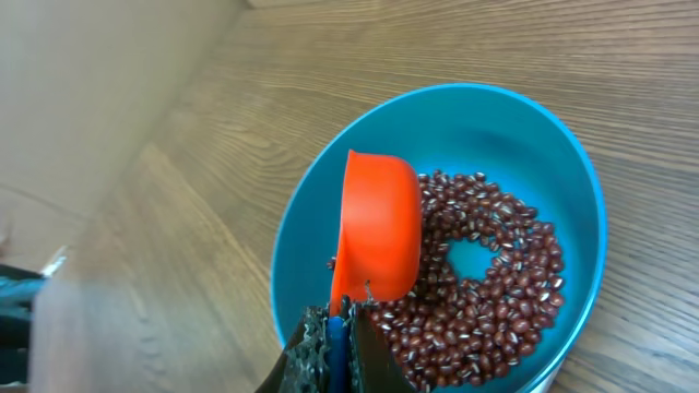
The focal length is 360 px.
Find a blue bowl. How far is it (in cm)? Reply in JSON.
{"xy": [460, 127], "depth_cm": 20.8}
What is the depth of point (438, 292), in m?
0.198
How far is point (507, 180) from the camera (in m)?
0.208
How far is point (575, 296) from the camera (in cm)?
15.5
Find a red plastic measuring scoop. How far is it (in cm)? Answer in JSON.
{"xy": [377, 261], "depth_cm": 12.5}
